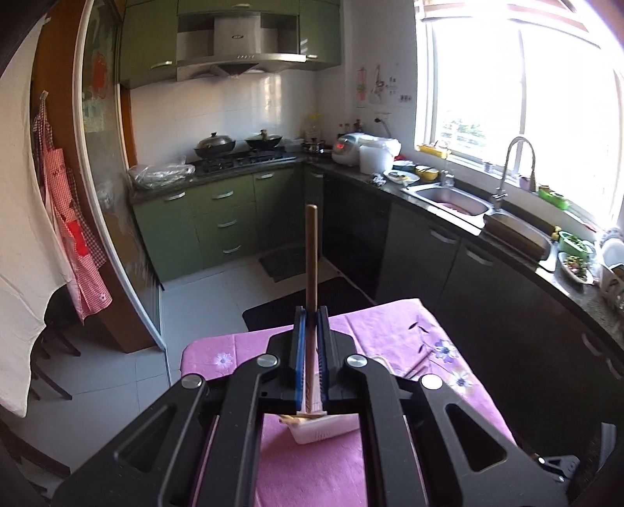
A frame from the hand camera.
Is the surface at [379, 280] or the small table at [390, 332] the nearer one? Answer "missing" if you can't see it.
the small table at [390, 332]
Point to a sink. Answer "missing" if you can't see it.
[449, 199]
